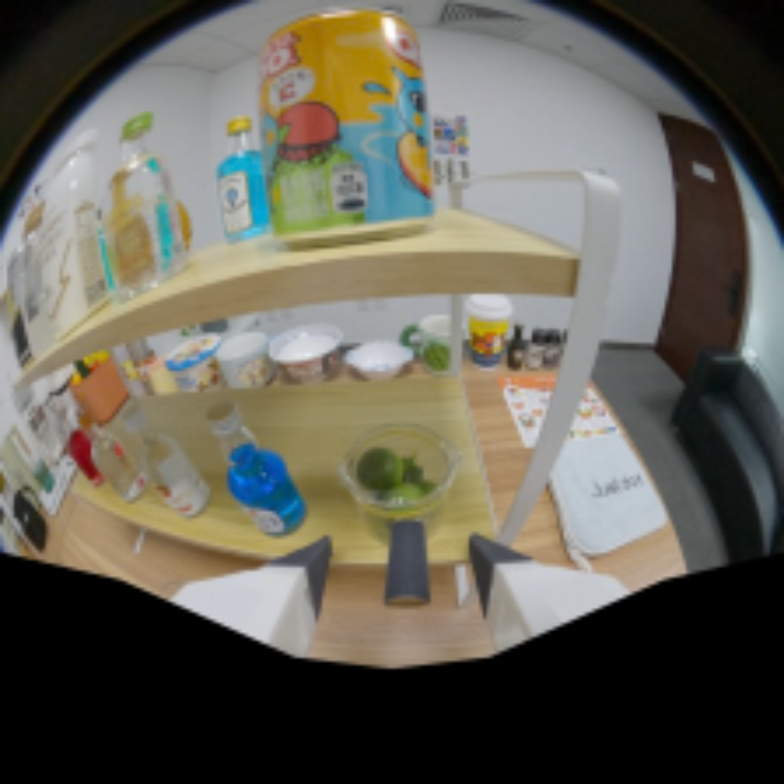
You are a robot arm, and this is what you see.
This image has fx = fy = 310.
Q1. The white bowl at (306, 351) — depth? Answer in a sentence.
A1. The camera's distance to the white bowl at (306, 351) comes out to 59.7 cm.

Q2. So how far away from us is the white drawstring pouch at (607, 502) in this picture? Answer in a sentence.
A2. Looking through the camera, the white drawstring pouch at (607, 502) is about 31.1 cm away.

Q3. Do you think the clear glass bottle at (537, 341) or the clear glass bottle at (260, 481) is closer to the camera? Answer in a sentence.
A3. For the clear glass bottle at (537, 341) versus the clear glass bottle at (260, 481), closer to the camera is the clear glass bottle at (260, 481).

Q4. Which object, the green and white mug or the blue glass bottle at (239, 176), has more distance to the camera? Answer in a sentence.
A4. From the camera's viewpoint, the farther of the green and white mug and the blue glass bottle at (239, 176) is the green and white mug.

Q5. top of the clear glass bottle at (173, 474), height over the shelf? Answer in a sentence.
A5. Measured up from the shelf, the highest point of the clear glass bottle at (173, 474) is at 9.6 cm.

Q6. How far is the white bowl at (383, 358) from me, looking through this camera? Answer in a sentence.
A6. The distance from the camera to the white bowl at (383, 358) is 60.9 cm.

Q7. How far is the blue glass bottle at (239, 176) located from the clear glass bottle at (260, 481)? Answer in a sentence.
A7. The real-world distance between the blue glass bottle at (239, 176) and the clear glass bottle at (260, 481) is approximately 18.8 cm.

